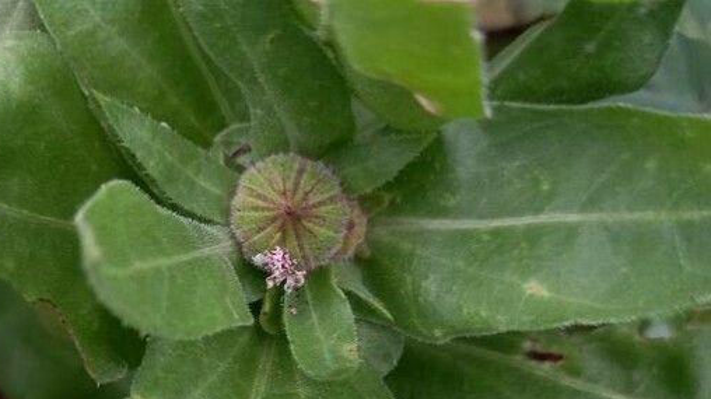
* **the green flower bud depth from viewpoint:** 10.1 inches
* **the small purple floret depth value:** 10.1 inches
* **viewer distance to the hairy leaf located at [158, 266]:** 9.2 inches
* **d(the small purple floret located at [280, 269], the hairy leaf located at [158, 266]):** 1.0 inches
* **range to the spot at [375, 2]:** 8.5 inches
